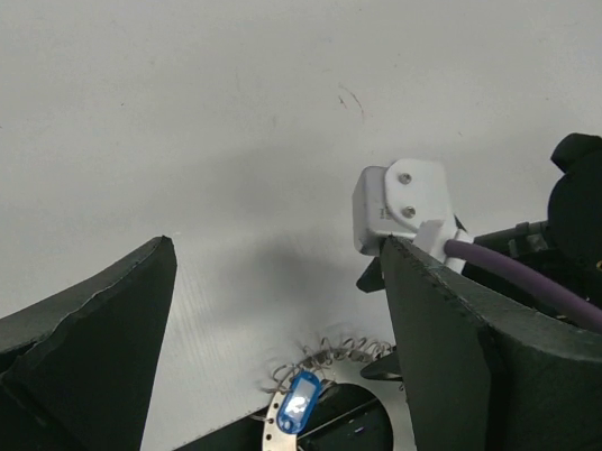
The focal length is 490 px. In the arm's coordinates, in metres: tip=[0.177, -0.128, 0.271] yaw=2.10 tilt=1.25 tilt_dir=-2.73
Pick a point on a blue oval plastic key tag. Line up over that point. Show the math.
Blue oval plastic key tag: pixel (295, 411)
Going straight down, the gripper lands at: (176, 316)
Gap right in the picture ≈ 0.095 m
Gap up in the picture ≈ -0.069 m
Picture right, in the arm's axes = (cos(yaw), sin(yaw)) = (cos(2.10), sin(2.10)) = (-0.505, 0.863)
Picture up, in the arm's axes = (-sin(yaw), cos(yaw)) = (-0.863, -0.505)
Move = gap right × picture right + gap up × picture up = 0.095 × (-0.505, 0.863) + (-0.069) × (-0.863, -0.505) = (0.012, 0.117) m
Target = tip + move = (0.177, -0.128) + (0.012, 0.117) = (0.189, -0.011) m
Distance to move = √(0.012² + 0.117²) = 0.118 m
Lined up before the move (within 0.02 m)? 0.118 ≥ 0.02, so no
